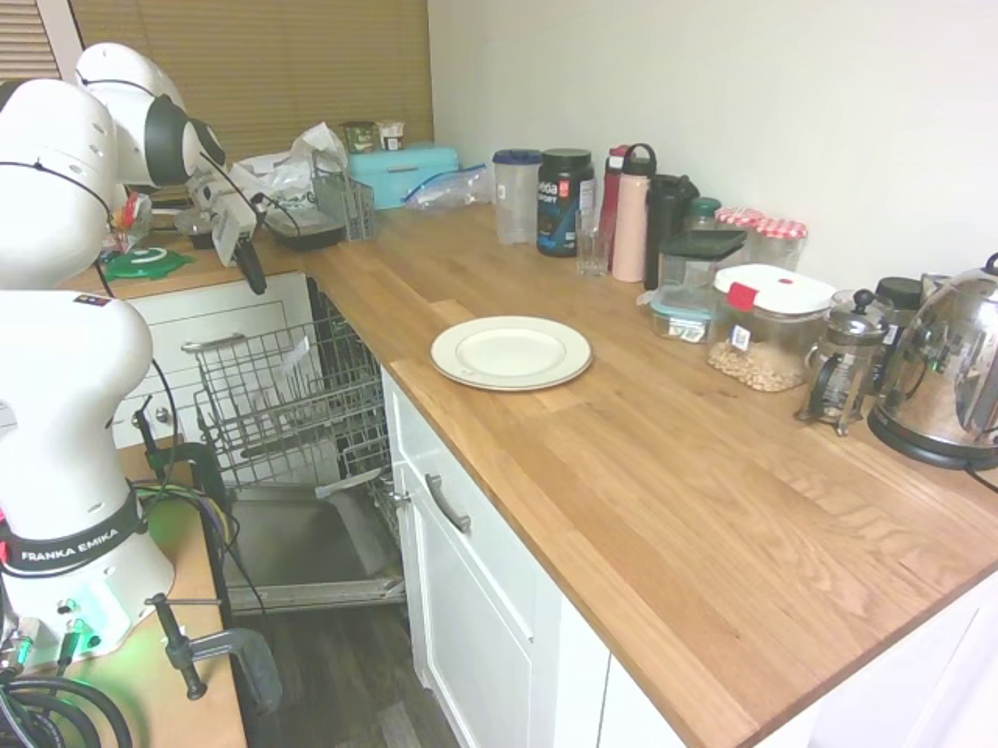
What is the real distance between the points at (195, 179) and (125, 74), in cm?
40.4
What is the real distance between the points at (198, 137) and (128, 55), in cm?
31.6
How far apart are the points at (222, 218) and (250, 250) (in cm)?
8.0
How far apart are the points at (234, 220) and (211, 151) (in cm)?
12.8
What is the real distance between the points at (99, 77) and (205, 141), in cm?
33.8
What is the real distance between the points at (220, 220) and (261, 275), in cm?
13.1
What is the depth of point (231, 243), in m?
1.196
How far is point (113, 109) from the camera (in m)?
0.721
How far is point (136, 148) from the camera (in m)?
0.734
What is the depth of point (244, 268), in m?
1.217
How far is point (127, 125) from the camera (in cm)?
72.4
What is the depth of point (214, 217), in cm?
118.8
